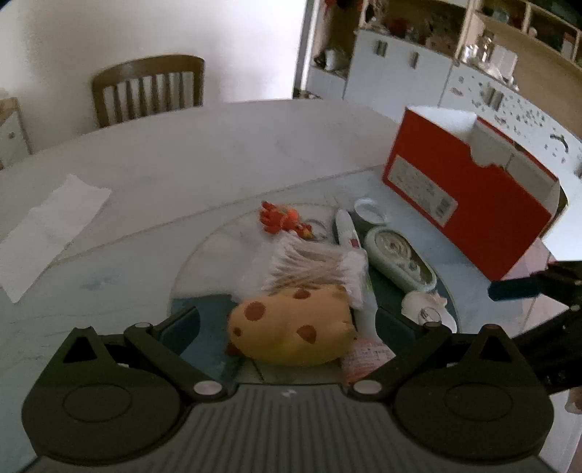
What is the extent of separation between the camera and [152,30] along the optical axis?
0.709 metres

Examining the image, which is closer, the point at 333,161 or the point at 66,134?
the point at 333,161

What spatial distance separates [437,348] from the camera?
0.075 metres

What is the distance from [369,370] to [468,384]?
111 millimetres

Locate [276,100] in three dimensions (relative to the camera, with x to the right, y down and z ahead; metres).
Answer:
(-0.026, -0.300, 0.524)

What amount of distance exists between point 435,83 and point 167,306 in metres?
2.279

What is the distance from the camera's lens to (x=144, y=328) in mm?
90

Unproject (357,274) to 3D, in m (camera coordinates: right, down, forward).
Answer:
(0.049, 0.023, 0.188)

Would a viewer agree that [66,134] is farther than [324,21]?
No

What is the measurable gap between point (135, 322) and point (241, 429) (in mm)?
169

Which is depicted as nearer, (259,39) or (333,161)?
(333,161)

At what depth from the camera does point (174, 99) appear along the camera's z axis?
94.6cm

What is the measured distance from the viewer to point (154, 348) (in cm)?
7.6

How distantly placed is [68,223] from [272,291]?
9.37 inches

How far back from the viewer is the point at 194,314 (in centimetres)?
12.1

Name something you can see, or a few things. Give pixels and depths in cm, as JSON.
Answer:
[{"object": "pale marble tabletop", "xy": [218, 146], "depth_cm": 35.9}]

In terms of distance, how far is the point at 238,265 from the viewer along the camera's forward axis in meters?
0.226

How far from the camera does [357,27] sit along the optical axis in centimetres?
195.2
